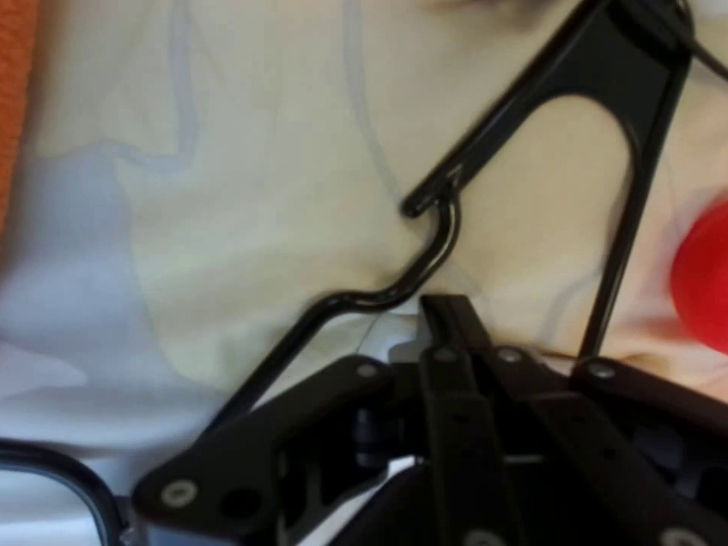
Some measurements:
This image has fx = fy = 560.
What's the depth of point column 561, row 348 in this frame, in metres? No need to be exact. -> 0.21 metres
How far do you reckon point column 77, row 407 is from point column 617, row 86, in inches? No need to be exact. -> 7 inches
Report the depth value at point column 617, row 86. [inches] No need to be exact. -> 7 inches
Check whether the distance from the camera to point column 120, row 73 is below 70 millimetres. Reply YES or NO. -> NO
